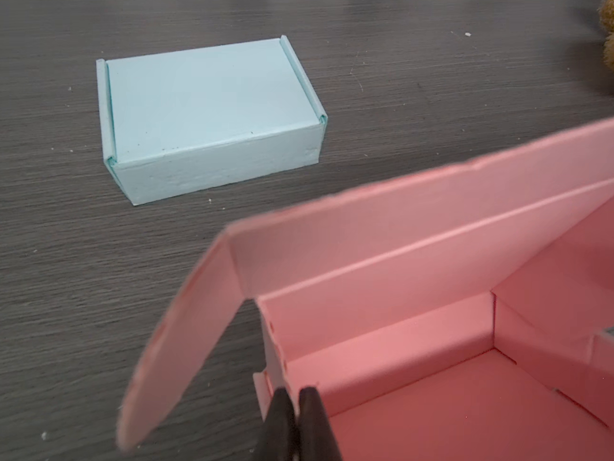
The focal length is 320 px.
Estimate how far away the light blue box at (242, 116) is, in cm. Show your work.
Actual span ≈ 15.3 cm
Opposite edges: (102, 134), (321, 106)
Apparent span = √((321 − 102)² + (134 − 106)²) = 221 px
Distance = focal length × actual span ÷ apparent span = 320 × 15.3 ÷ 221 = 22.2 cm
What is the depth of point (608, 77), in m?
0.363
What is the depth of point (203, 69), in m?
0.250
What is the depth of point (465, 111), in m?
0.315
